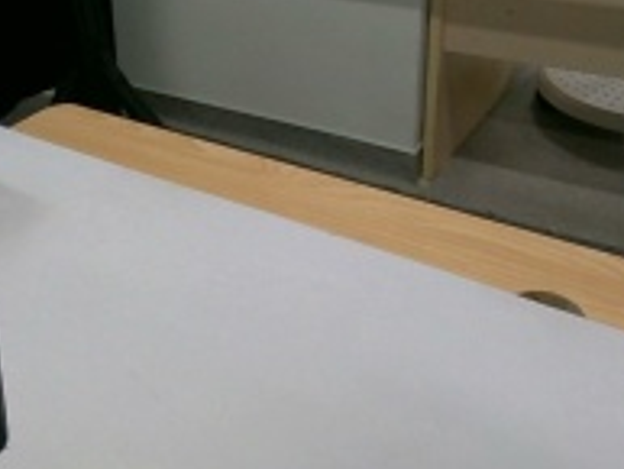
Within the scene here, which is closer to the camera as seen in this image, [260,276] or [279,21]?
[260,276]

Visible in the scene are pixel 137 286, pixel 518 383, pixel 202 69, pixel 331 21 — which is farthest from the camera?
pixel 202 69

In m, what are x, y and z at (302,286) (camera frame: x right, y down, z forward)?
(-0.007, 0.034, 0.455)

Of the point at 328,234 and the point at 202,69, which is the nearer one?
the point at 328,234

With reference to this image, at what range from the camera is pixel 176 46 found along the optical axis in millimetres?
1845

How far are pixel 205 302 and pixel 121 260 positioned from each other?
8.0 cm

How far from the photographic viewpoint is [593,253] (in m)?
0.50

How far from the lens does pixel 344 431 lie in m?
0.36

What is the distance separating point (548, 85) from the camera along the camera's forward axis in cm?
187.6

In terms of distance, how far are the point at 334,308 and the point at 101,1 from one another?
1358mm

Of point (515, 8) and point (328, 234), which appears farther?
point (515, 8)

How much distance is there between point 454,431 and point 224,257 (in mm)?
201

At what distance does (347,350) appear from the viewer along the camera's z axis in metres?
0.40

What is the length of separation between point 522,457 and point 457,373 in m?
0.06

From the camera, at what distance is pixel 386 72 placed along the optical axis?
62.60 inches

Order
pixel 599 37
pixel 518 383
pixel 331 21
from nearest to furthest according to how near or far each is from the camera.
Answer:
1. pixel 518 383
2. pixel 599 37
3. pixel 331 21

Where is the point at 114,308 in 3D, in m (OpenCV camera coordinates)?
(-0.126, 0.048, 0.442)

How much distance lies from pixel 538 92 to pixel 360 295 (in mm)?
1753

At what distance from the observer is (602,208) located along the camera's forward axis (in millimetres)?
1579

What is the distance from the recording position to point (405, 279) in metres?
0.46

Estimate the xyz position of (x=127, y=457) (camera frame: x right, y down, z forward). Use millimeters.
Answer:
(-94, 114, 348)

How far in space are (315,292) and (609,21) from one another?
44.03 inches

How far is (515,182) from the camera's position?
5.525ft
